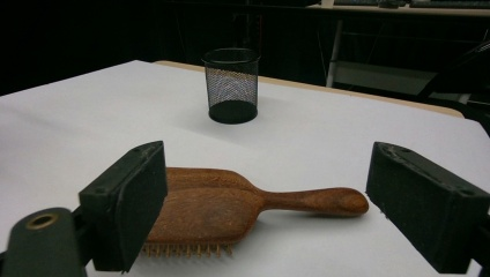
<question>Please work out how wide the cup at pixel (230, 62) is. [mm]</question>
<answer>75 mm</answer>
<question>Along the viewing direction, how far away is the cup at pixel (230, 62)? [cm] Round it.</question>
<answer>34 cm</answer>
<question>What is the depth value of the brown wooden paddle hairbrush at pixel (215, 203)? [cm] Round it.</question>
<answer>20 cm</answer>
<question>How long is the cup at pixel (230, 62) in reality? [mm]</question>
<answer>127 mm</answer>
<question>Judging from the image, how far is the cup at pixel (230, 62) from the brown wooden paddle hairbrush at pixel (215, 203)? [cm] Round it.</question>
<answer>21 cm</answer>
